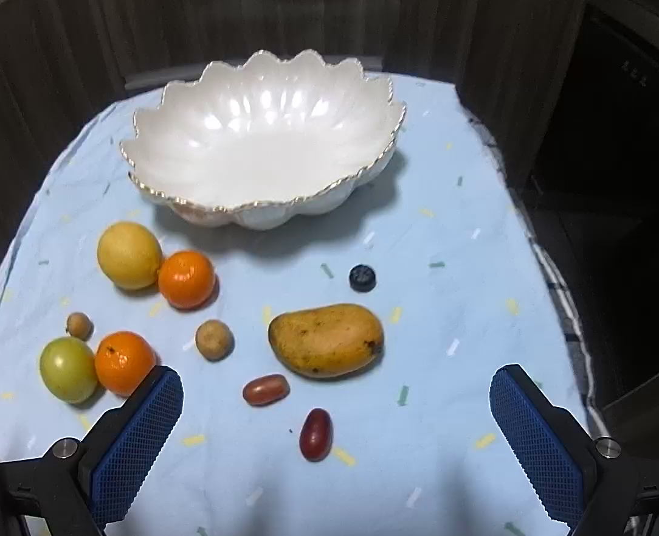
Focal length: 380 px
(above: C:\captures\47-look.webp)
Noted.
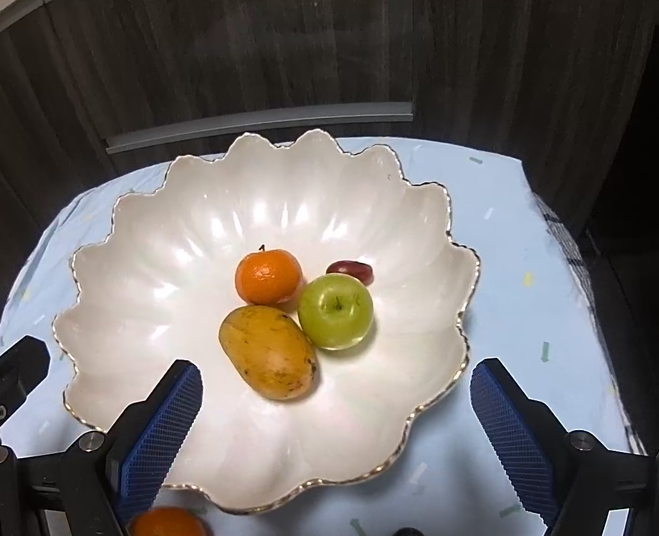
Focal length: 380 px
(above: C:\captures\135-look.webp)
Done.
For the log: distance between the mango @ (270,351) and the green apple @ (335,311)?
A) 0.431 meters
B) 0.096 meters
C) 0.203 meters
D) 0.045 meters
D) 0.045 meters
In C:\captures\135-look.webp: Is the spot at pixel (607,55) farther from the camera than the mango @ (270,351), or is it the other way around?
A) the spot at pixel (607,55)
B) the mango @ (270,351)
A) the spot at pixel (607,55)
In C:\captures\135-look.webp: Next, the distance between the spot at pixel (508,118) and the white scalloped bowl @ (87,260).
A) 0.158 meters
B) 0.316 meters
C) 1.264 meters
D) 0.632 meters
D) 0.632 meters
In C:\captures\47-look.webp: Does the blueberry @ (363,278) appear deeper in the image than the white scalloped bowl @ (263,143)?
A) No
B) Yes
A) No
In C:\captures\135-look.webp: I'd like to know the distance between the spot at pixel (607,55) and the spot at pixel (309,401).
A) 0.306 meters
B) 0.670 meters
B) 0.670 meters
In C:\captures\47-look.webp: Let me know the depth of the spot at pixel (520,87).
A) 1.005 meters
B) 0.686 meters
B) 0.686 meters
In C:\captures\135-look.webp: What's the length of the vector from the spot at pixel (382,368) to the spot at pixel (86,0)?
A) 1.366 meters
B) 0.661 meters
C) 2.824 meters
B) 0.661 meters
